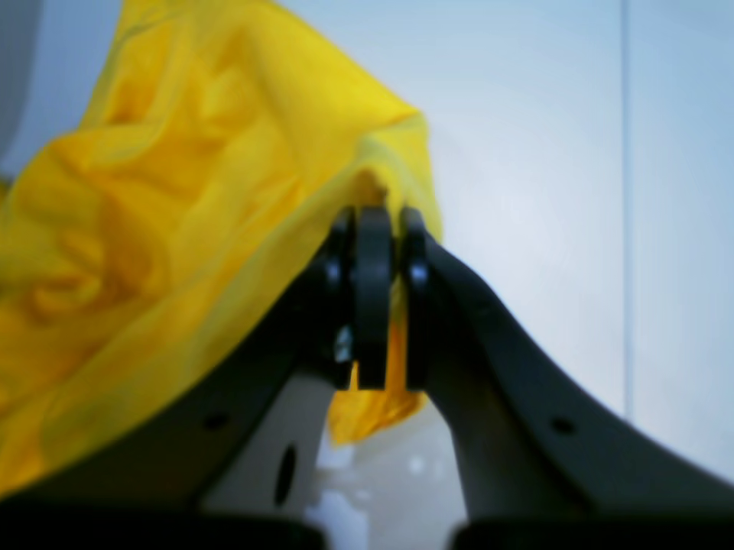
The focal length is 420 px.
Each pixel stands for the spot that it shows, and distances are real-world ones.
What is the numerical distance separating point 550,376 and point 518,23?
0.251 metres

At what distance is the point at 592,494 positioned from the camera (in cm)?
4.5

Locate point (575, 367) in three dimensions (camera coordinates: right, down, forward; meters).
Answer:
(0.113, 0.050, 0.220)

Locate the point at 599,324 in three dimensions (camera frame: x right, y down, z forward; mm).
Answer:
(125, 26, 219)

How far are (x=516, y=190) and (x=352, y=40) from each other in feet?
0.467

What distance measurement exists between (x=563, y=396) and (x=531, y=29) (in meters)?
0.253

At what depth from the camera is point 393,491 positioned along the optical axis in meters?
0.238

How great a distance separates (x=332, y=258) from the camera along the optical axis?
0.306 ft

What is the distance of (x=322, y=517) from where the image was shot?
24.7 cm

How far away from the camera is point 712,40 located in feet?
0.715

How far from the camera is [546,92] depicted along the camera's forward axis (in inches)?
9.30

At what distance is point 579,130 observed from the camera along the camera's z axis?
230mm

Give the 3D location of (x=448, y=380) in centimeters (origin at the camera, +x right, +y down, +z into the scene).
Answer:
(1.7, 2.1, 8.4)

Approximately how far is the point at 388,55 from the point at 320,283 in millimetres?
222

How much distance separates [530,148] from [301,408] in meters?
0.214

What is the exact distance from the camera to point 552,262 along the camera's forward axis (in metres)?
0.227

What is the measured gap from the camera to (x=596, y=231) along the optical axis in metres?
0.223

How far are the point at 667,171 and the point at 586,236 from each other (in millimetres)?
55
